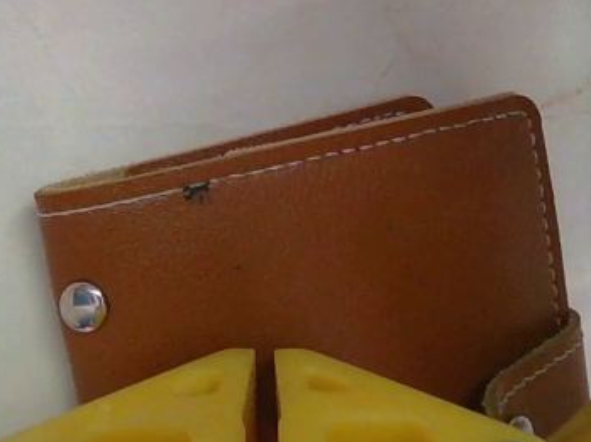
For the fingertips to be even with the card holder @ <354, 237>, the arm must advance 0.4 in.
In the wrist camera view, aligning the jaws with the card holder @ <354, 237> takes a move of 0.5 in to the right and 0.7 in up.
